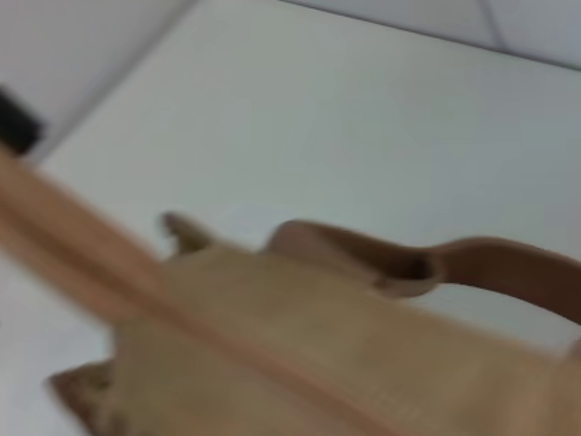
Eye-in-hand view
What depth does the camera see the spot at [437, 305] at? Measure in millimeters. 520 mm.
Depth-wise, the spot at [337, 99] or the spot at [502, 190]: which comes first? The spot at [502, 190].
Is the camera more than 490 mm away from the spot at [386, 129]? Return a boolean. True
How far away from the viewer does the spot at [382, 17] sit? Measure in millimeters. 708 mm.
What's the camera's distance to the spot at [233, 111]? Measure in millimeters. 747 mm.
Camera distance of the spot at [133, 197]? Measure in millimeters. 749 mm.
